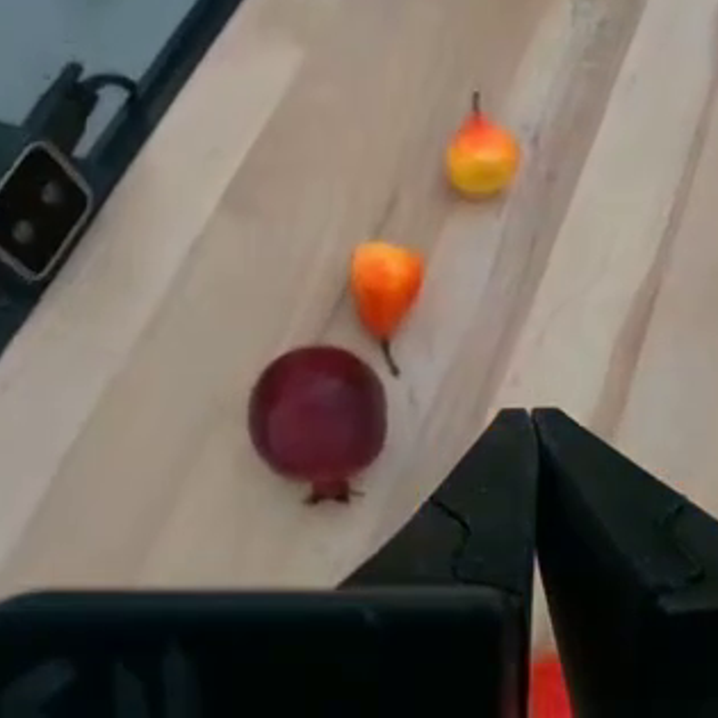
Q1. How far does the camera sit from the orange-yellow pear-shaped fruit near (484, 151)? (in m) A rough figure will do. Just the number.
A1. 0.30

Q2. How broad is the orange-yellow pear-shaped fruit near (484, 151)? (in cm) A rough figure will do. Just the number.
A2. 3

